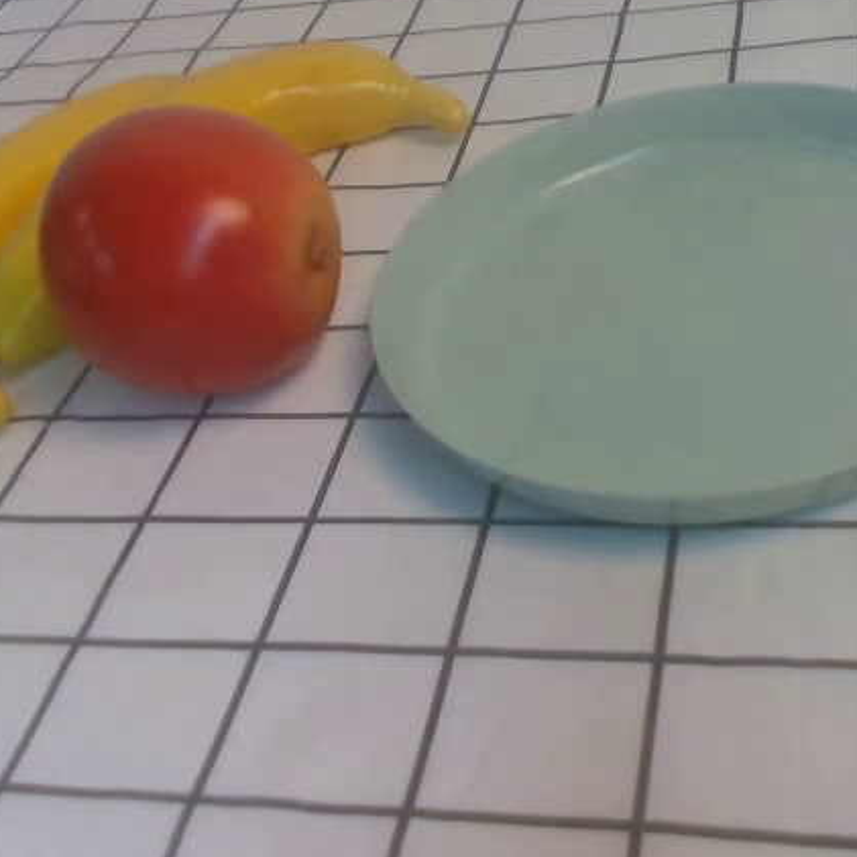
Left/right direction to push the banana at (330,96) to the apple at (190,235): left.
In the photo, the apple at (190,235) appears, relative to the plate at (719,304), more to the left.
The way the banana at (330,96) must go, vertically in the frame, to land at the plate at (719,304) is down.
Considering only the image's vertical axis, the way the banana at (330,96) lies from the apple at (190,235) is up.
